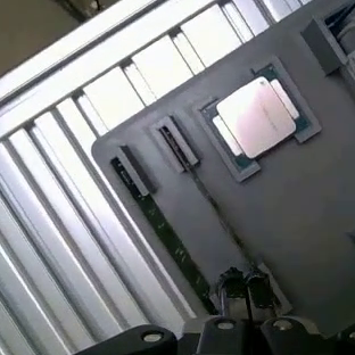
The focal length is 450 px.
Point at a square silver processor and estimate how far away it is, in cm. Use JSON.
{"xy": [255, 113], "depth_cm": 28.4}
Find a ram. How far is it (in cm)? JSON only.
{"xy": [167, 229], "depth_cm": 29.3}
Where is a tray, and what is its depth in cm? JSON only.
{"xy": [323, 192], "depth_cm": 29.9}
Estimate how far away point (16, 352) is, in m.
0.310
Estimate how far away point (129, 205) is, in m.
0.303
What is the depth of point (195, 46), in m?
0.304
